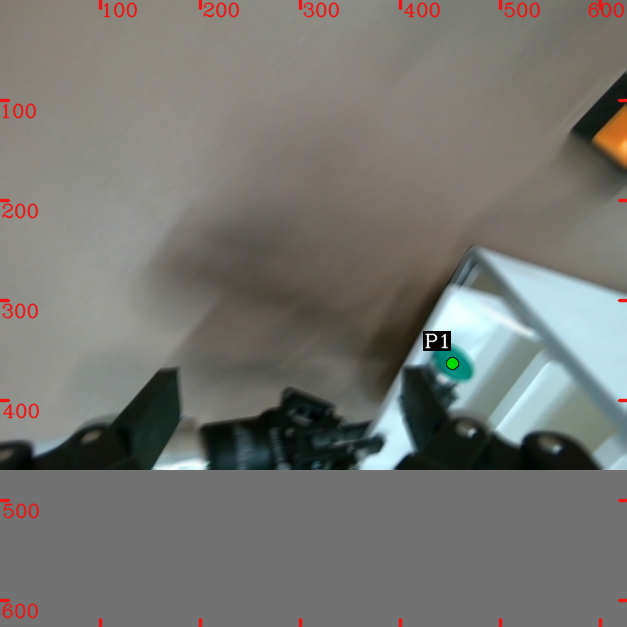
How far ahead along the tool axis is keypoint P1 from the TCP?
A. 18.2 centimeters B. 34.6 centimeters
A

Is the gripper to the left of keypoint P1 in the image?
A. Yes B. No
A

